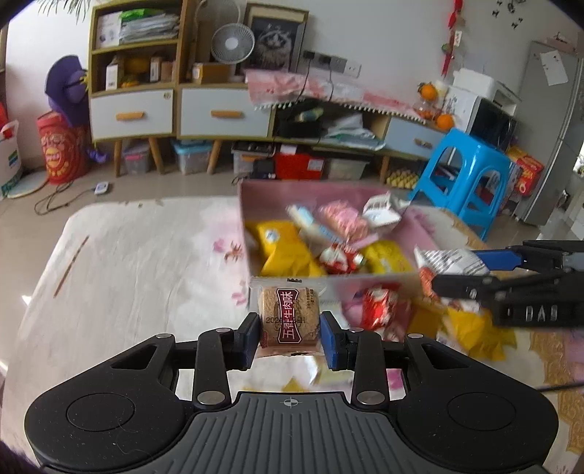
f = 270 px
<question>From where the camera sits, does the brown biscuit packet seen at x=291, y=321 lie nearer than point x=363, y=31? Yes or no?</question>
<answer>yes</answer>
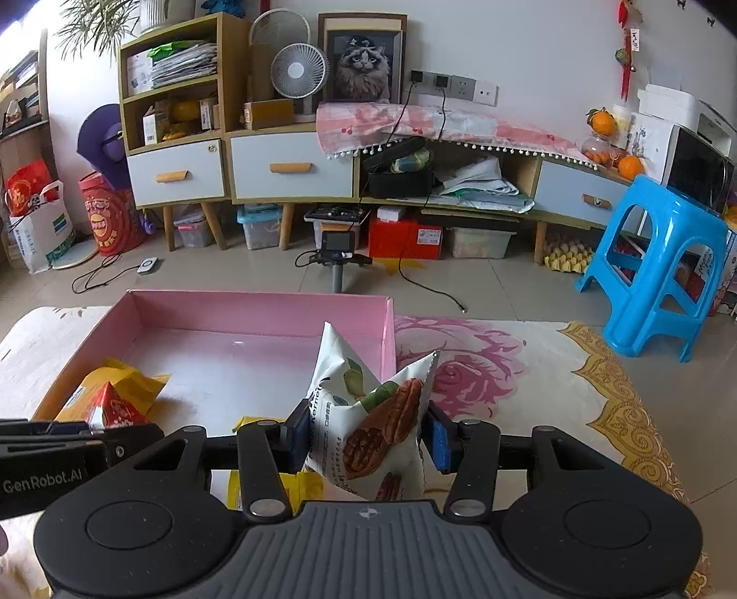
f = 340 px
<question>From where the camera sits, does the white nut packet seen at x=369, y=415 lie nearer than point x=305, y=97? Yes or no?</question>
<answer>yes</answer>
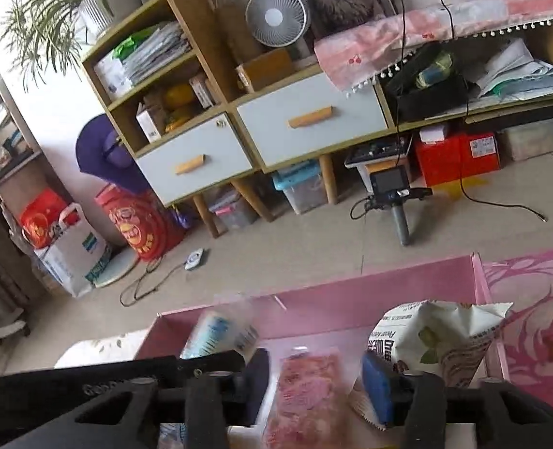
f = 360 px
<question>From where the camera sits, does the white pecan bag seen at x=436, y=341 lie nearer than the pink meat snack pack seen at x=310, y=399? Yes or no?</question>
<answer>yes</answer>
